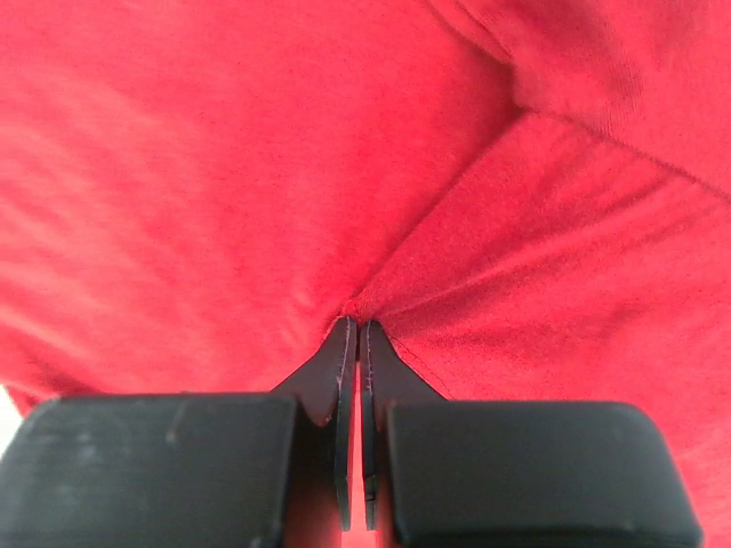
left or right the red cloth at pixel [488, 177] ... right
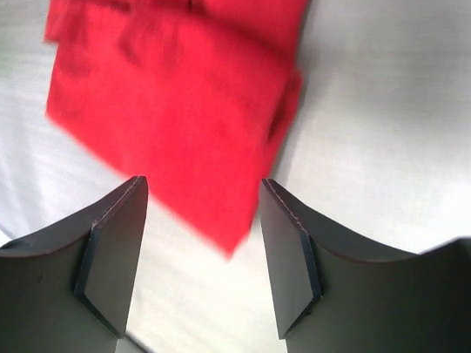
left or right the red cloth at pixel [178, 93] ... left
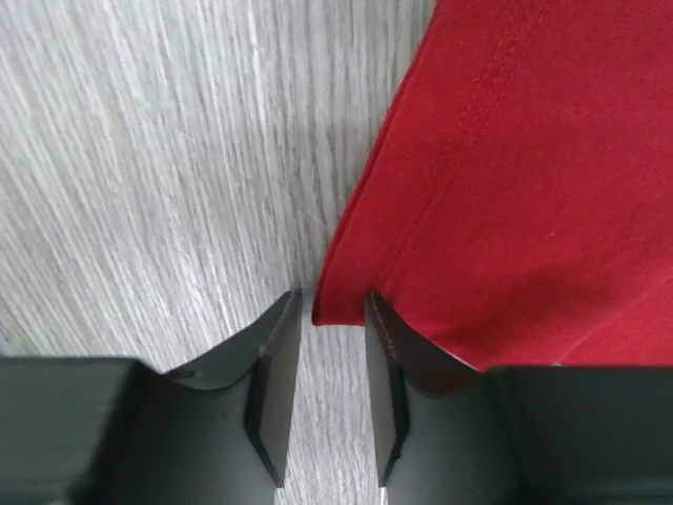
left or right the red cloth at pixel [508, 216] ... right
